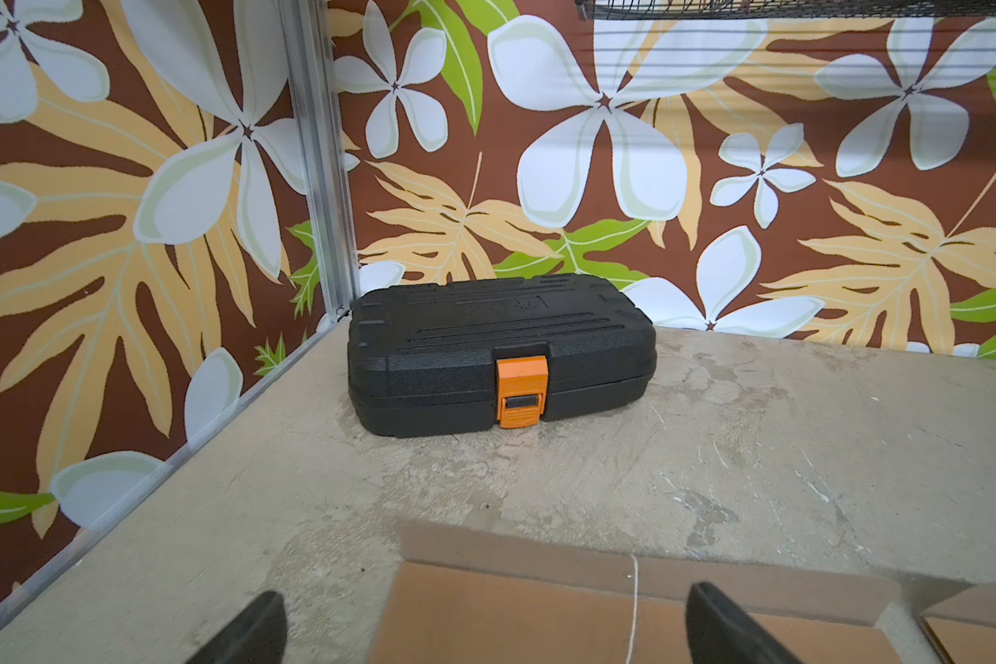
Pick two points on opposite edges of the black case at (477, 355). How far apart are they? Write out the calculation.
True size ≈ 22.8 cm
Opposite edges: (348, 365), (654, 343)
Apparent size = √((654 - 348)² + (365 - 343)²) = 307 px
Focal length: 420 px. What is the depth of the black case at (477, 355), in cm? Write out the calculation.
Depth = focal length · true size / apparent size = 420 · 22.8 / 307 = 31.2 cm
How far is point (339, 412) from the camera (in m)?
0.34
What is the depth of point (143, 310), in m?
0.32
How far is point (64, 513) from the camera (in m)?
0.28
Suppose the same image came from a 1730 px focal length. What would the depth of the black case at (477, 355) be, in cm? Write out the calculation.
Depth = focal length · true size / apparent size = 1730 · 22.8 / 307 = 128.5 cm
